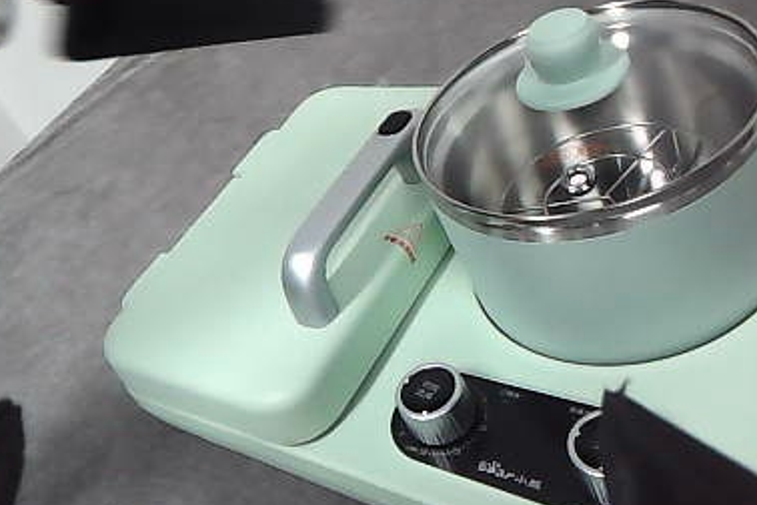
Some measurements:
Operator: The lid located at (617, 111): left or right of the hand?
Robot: right
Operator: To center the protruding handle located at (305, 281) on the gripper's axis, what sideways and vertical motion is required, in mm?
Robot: left: 3 millimeters, down: 123 millimeters
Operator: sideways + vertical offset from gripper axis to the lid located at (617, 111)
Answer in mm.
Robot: right: 137 millimeters, down: 33 millimeters
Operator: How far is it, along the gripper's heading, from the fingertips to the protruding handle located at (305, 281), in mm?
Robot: ~300 millimeters
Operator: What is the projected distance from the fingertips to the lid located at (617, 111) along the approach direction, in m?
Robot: ~0.289 meters
